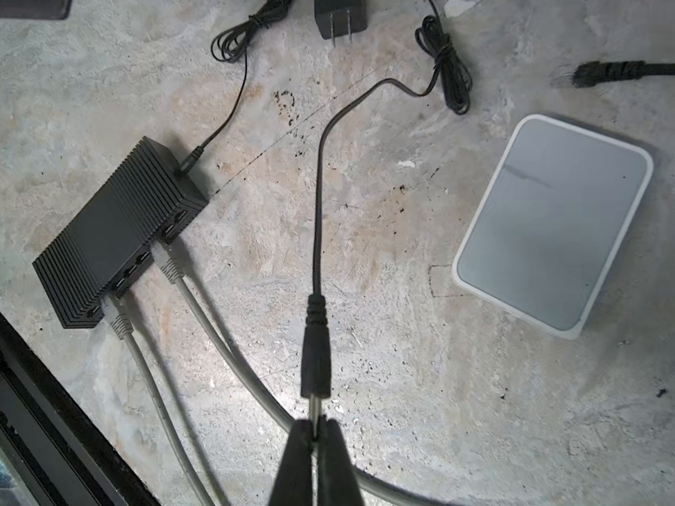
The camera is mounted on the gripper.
Assuming the white switch and the plug were identical in real size, which would cover fewer pixels, the plug or the white switch? -> The white switch
If a vertical crop line were drawn between the white switch and the plug, which side, right or left, should you keep to retain the white switch? -> Right
Suppose something hits the white switch on the side opposite the plug. Does the white switch move left or right in the image? -> Left
